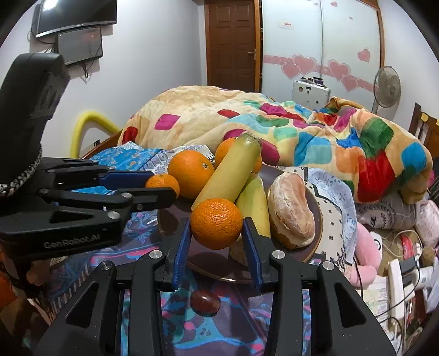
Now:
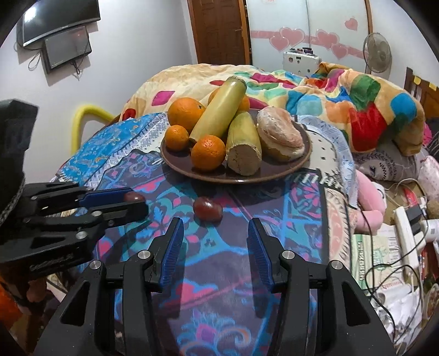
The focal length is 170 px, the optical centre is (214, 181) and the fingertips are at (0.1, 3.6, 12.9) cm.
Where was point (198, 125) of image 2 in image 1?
[203, 193]
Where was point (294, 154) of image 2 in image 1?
[304, 244]
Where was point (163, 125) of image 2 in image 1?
[163, 169]
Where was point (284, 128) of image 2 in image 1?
[300, 218]
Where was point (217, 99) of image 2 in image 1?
[228, 162]
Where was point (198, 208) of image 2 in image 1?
[195, 299]
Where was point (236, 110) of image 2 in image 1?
[248, 177]
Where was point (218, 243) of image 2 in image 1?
[213, 332]
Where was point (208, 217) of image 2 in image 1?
[205, 311]
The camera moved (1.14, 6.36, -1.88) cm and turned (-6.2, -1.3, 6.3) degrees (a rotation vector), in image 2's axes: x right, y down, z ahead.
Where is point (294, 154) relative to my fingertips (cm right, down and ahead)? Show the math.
In image 1: (304, 244)
Lens distortion: too large to triangulate
Depth by eye ≈ 16.1 cm
Right of the camera ≈ 8.4 cm
Down from the camera ≈ -2.9 cm
From the fingertips = (right, down, depth) - fingertips = (8.4, -2.9, 16.1) - (0.1, 3.6, 12.9) = (8.3, -6.5, 3.2) cm
If I closed now, would that point be between the fingertips? no
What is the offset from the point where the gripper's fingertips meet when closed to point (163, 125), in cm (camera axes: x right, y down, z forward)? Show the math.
In image 1: (163, 169)
Lens distortion: too large to triangulate
Depth by eye ≈ 29.2 cm
Right of the camera ≈ -9.3 cm
Down from the camera ≈ -10.4 cm
From the fingertips = (right, down, depth) - fingertips = (-9.3, -10.4, 29.2) - (0.1, 3.6, 12.9) = (-9.4, -14.0, 16.3) cm
If I closed now, would that point be between the fingertips? no
